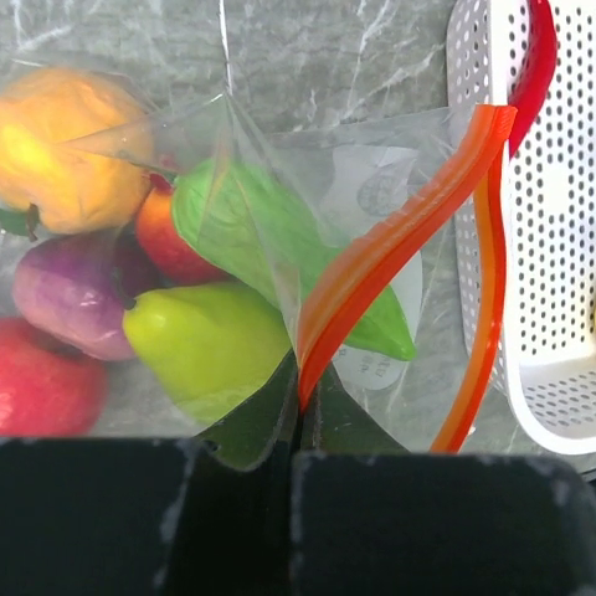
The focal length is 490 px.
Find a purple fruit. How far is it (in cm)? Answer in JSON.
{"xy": [66, 292], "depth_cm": 22.2}
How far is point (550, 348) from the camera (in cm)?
41.2
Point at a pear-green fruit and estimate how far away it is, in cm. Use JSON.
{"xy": [212, 340], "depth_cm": 20.9}
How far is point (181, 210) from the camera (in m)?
0.211
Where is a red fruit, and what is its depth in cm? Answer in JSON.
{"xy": [8, 381], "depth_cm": 21.6}
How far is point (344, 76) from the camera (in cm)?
32.0
